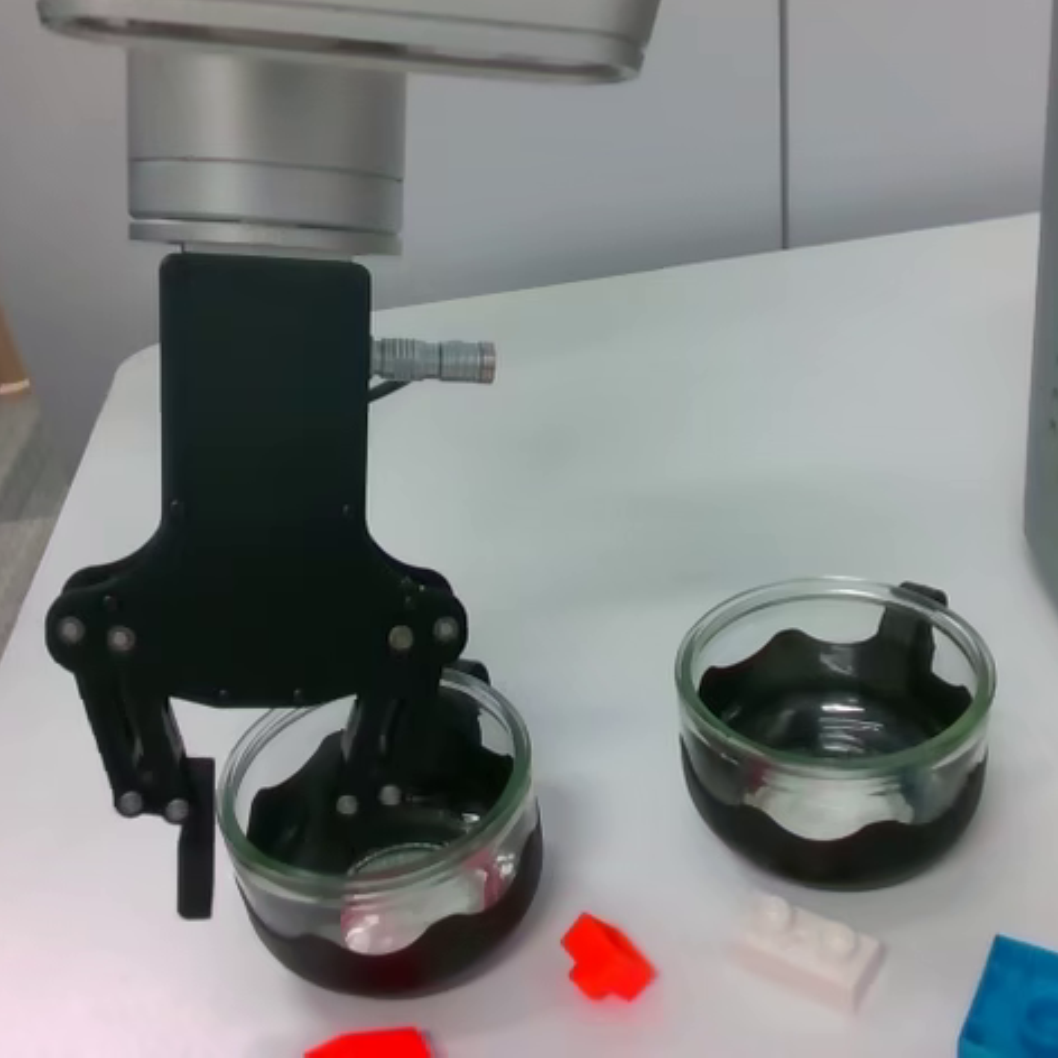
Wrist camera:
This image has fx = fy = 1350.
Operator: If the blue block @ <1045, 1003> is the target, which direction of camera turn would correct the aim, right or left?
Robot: right
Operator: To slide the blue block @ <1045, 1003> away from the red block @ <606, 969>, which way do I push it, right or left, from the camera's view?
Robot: right
